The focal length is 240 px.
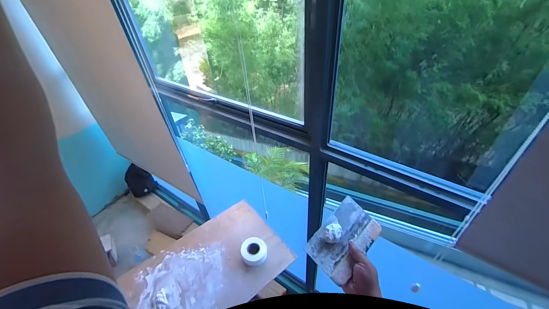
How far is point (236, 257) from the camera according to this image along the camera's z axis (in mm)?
1058

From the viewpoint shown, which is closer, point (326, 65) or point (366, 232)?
point (366, 232)

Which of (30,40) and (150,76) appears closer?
(150,76)

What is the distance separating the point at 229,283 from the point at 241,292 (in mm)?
59

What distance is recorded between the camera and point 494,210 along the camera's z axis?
739 millimetres

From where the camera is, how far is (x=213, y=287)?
3.171ft

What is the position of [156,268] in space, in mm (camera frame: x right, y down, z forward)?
(-506, 489, 1031)

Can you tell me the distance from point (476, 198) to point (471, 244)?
0.22m

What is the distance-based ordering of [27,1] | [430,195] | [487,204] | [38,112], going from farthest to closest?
[27,1]
[430,195]
[487,204]
[38,112]

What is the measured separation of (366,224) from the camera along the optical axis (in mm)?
622

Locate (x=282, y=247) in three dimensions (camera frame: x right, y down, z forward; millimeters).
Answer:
(36, 422, 1094)

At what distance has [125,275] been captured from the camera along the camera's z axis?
1023 mm

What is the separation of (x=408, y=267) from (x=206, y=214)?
2.01m

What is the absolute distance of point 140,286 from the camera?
0.98 m

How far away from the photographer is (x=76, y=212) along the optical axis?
25.6 cm

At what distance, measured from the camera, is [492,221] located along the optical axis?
0.76 m

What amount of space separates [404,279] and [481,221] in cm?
65.5

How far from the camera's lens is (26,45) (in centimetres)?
197.5

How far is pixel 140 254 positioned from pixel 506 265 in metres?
2.68

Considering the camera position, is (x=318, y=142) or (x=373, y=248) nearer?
(x=318, y=142)

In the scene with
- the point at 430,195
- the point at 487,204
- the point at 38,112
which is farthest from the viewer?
the point at 430,195

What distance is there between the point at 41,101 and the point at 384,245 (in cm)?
149.9

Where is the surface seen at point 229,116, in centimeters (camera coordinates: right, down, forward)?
(-25.0, -21.2, 133.0)
